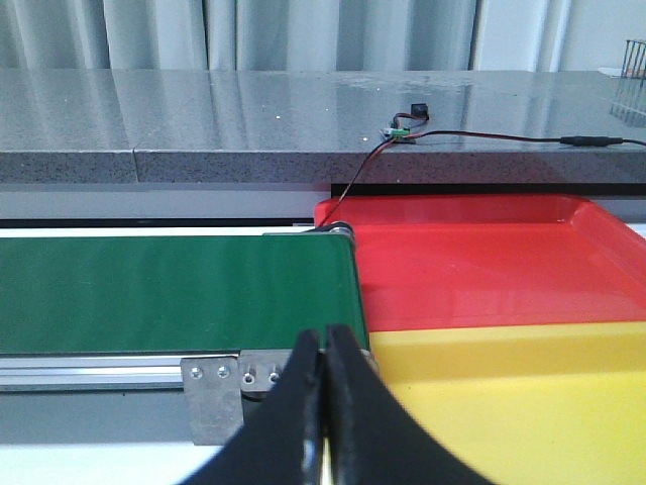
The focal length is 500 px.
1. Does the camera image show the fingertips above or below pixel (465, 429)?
Above
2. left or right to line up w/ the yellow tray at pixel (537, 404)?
Right
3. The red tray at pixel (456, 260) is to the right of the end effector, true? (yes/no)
Yes
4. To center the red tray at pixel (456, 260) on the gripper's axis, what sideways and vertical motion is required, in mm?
Right 138 millimetres, down 142 millimetres
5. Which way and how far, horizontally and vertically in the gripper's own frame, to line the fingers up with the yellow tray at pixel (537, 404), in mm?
Right 144 millimetres, down 160 millimetres
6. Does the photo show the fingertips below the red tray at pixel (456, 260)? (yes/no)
Yes
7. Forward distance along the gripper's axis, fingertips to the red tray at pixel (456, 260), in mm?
384 millimetres
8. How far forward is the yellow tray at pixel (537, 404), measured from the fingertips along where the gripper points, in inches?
7.2 inches
